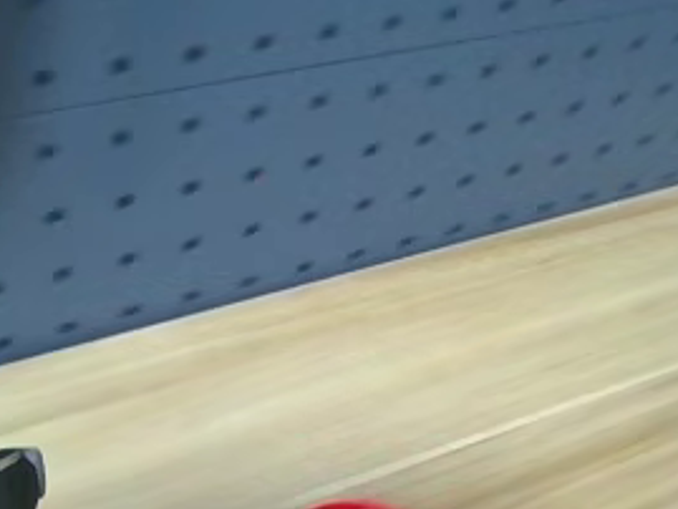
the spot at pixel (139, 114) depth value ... 35.0 centimeters
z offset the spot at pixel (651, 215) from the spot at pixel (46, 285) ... 8.9 centimeters
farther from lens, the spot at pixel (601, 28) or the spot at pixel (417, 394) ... The spot at pixel (601, 28)
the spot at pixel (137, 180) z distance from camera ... 36.7 centimeters
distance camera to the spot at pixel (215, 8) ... 34.0 centimeters
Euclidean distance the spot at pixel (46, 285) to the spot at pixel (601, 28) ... 25.3 centimeters
